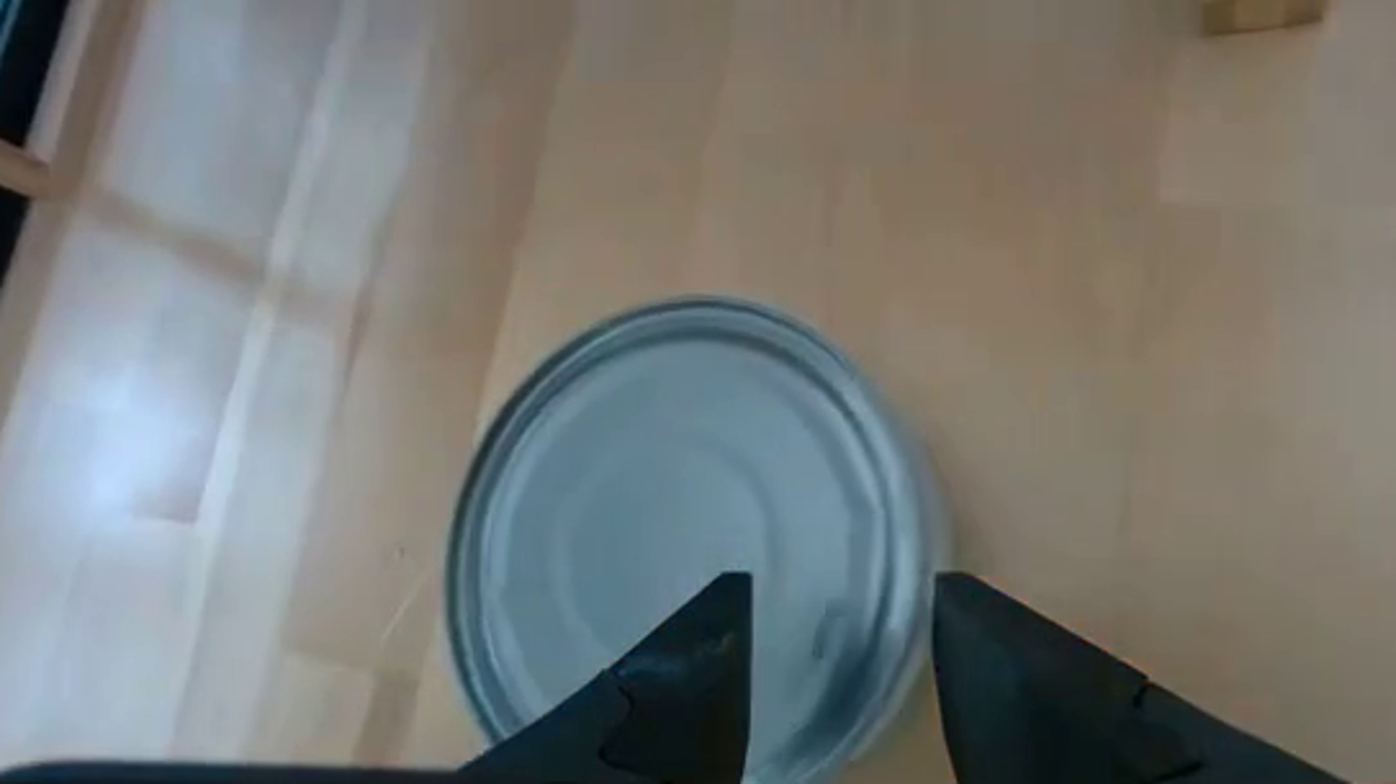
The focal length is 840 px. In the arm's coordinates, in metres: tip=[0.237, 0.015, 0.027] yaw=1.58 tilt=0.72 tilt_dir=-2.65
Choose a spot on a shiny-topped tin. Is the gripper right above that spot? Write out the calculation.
Shiny-topped tin: pixel (698, 451)
Spot straight below the gripper: (840, 621)
Gap right in the image ≈ -0.020 m
Gap up in the image ≈ 0.026 m
Image right, in the arm's axes = (cos(yaw), sin(yaw)) = (cos(1.58), sin(1.58)) = (-0.009, 1.000)
Image up, in the arm's axes = (-sin(yaw), cos(yaw)) = (-1.000, -0.009)
Move = gap right × image right + gap up × image up = -0.020 × (-0.009, 1.000) + 0.026 × (-1.000, -0.009) = (-0.026, -0.020) m
Goal = tip + move = (0.237, 0.015) + (-0.026, -0.020) = (0.211, -0.005) m
Distance to move = √((-0.026)² + (-0.020)²) = 0.033 m
Lined up (within 0.02 m)? 0.033 ≥ 0.02, so no
